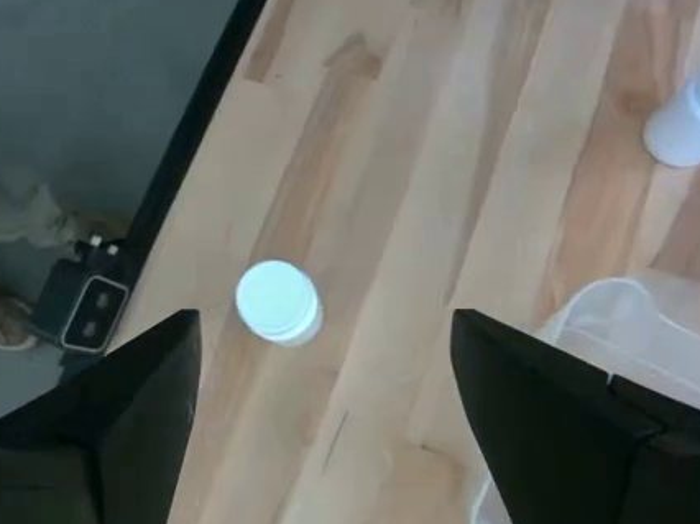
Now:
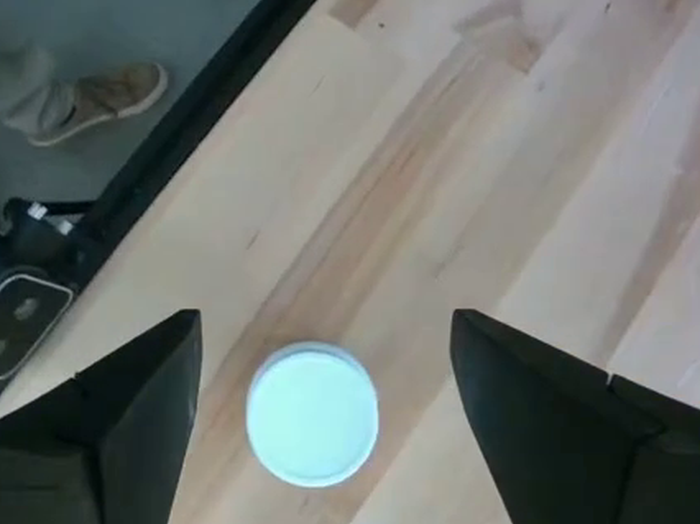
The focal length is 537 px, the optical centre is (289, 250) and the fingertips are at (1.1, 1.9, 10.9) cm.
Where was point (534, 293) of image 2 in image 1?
[413, 217]
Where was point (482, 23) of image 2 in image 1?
[340, 55]
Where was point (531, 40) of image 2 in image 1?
[374, 56]
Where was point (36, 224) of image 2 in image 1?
[96, 250]
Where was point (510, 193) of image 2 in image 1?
[383, 156]
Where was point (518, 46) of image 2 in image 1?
[367, 63]
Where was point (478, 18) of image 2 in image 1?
[338, 53]
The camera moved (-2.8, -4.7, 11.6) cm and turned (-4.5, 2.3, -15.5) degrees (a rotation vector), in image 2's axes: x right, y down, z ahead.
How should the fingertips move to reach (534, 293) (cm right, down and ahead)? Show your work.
In image 1: (413, 217)
Lens distortion: small
Corrected for the turn = (413, 217) rotated by (4.5, -2.3, 15.5) degrees = (401, 207)
Disparity in x = 401 − 534 = -133 px
Pixels from centre = 401 − 289 = 112 px
Depth = (focal length × move right − pixels from centre × move ahead) / disparity = (537 × (-2.8) − 112 × 11.6) / (-133) = (-1503.6 − 1299.2) / (-133) = -2802.8 / (-133) = 21.1 cm
Right of the camera = (x − centre x) × depth / focal length = (534 − 289) × 21.1 / 537 = 9.6 cm
Down from the camera = (y − centre y) × depth / focal length = (293 − 250) × 21.1 / 537 = 1.7 cm
From the fingertips = (right, down, depth) − fingertips = (9.6, 1.7, 21.1) − (1.1, 1.9, 10.9) = (8.5, -0.2, 10.2) cm
Between the fingers? no
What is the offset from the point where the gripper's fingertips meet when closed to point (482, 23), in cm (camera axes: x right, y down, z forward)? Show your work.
In image 1: (340, 55)
Lens distortion: small
Corrected for the turn = (340, 55) rotated by (4.5, -2.3, 15.5) degrees = (377, 26)
Disparity in x = 377 − 482 = -105 px
Pixels from centre = 377 − 289 = 88 px
Depth = (focal length × move right − pixels from centre × move ahead) / disparity = (537 × (-2.8) − 88 × 11.6) / (-105) = (-1503.6 − 1020.8) / (-105) = -2524.4 / (-105) = 24.0 cm
Right of the camera = (x − centre x) × depth / focal length = (482 − 289) × 24.0 / 537 = 8.6 cm
Down from the camera = (y − centre y) × depth / focal length = (23 − 250) × 24.0 / 537 = -10.1 cm
From the fingertips = (right, down, depth) − fingertips = (8.6, -10.1, 24.0) − (1.1, 1.9, 10.9) = (7.5, -12.0, 13.1) cm
Between the fingers? no
